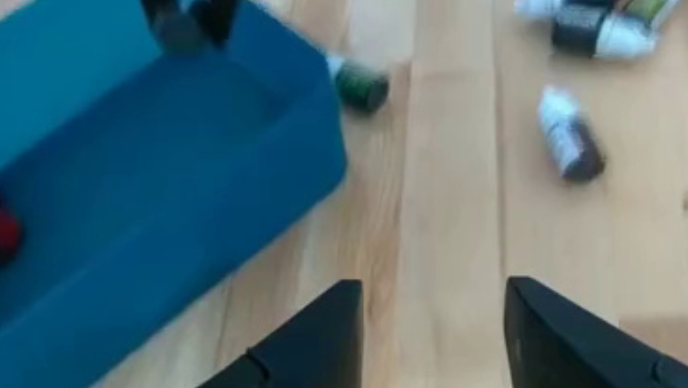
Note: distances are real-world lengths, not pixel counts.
[request] Let me check the distance from the spot at (383, 360) to the spot at (209, 74). Roughly is fine.
[reply] The spot at (383, 360) and the spot at (209, 74) sit about 8 inches from each other.
[request] Let me check the distance from the spot at (600, 175) to the spot at (244, 92). Roughly is fine.
[reply] The spot at (600, 175) and the spot at (244, 92) sit about 8 inches from each other.
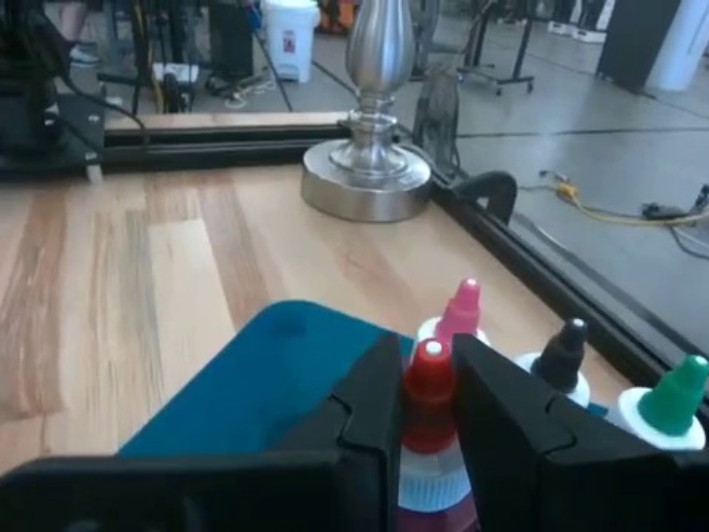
[request] Let me check the distance from the spot at (303, 62) to the spot at (169, 189). Roughly is fine.
[reply] The spot at (303, 62) and the spot at (169, 189) sit about 148 inches from each other.
[request] Let me check the distance from the spot at (322, 114) to the spot at (535, 319). Roughly is fine.
[reply] The spot at (322, 114) and the spot at (535, 319) sit about 17 inches from each other.
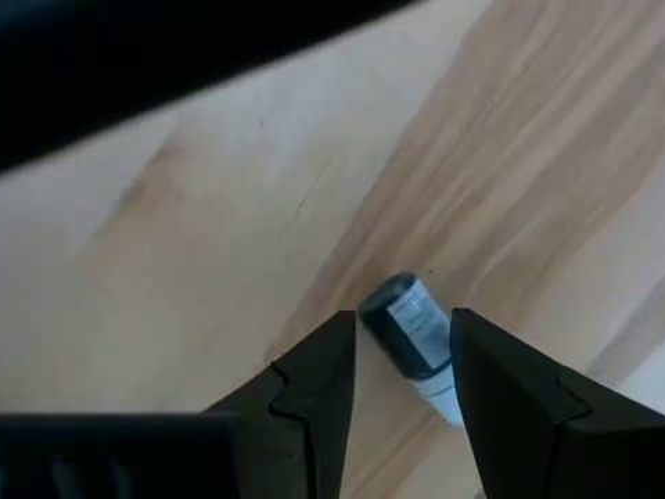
[request] Let me check the distance from the spot at (29, 282) to the spot at (528, 373). Roughly is fine.
[reply] The spot at (29, 282) and the spot at (528, 373) sit about 5 inches from each other.
[request] Let me check the distance from the spot at (369, 209) to the spot at (592, 341). Roughly is fine.
[reply] The spot at (369, 209) and the spot at (592, 341) sit about 3 inches from each other.
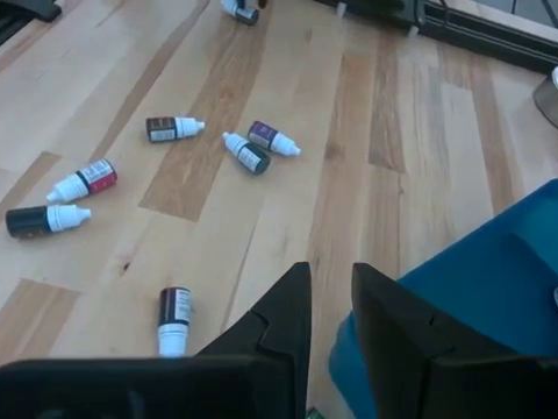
[request] Let me check the distance from the spot at (207, 174) to the spot at (390, 82). Roughly is fine.
[reply] The spot at (207, 174) and the spot at (390, 82) sit about 10 inches from each other.
[request] Let me check the distance from the spot at (517, 267) to the spot at (240, 62). Roughly is fine.
[reply] The spot at (517, 267) and the spot at (240, 62) sit about 14 inches from each other.
